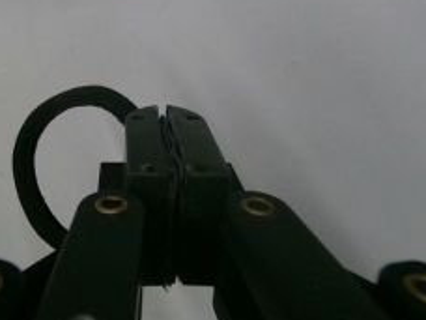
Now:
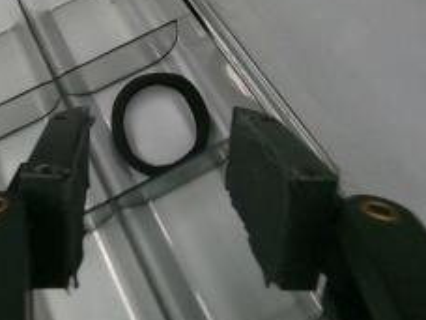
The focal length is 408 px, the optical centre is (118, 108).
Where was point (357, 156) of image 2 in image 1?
out of view
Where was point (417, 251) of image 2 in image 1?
on the gripper
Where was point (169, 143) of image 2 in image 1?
out of view
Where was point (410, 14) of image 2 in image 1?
out of view
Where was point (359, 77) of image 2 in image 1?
out of view
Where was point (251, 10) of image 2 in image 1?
out of view
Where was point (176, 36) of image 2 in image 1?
out of view
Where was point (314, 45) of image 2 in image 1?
out of view
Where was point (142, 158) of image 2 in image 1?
out of view
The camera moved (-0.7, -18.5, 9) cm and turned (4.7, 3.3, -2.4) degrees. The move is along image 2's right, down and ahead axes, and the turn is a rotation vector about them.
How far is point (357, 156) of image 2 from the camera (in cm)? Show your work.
In image 1: out of view, so can't triangulate
Depth by eye: about 16.9 cm
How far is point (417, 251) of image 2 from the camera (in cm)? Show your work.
In image 1: it moves with the camera, so can't triangulate
Depth by eye: about 5.8 cm
